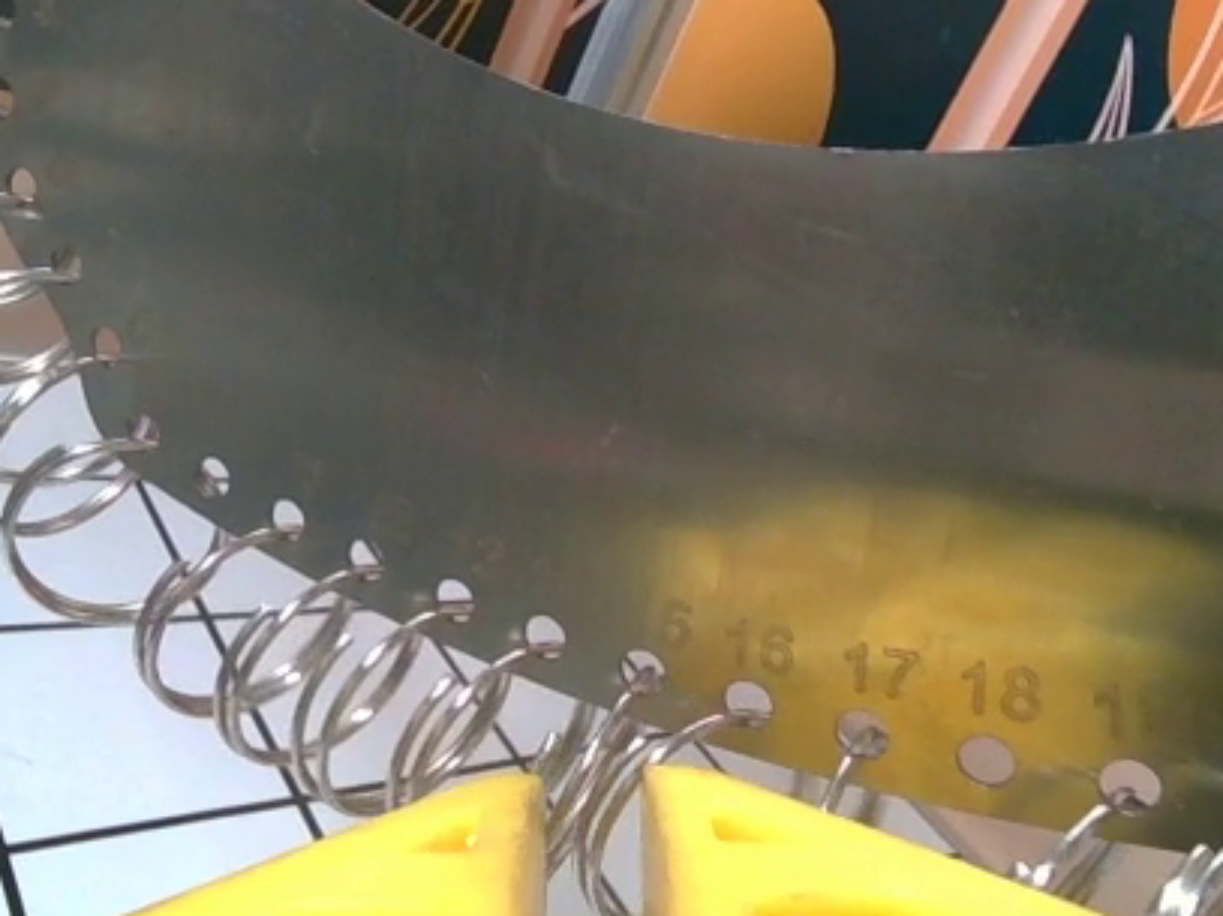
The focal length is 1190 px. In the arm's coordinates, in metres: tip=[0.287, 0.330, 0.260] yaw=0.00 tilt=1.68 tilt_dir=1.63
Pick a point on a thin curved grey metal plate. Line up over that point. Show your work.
Thin curved grey metal plate: pixel (815, 325)
Spot straight below the gripper: below the image
Error right in the image ≈ 0.001 m
Error up in the image ≈ 0.013 m
Image right, in the arm's axes = (cos(yaw), sin(yaw)) = (cos(0.00), sin(0.00)) = (1.000, 0.000)
Image up, in the arm's axes = (-sin(yaw), cos(yaw)) = (0.000, 1.000)
Move = error right × image right + error up × image up = 0.001 × (1.000, 0.000) + 0.013 × (0.000, 1.000) = (0.001, 0.013) m
New position = tip + move = (0.287, 0.330) + (0.001, 0.013) = (0.288, 0.343) m
Length of the move = √(0.001² + 0.013²) = 0.013 m
Lined up to begin with (within 0.02 m)? 0.013 < 0.02, so yes
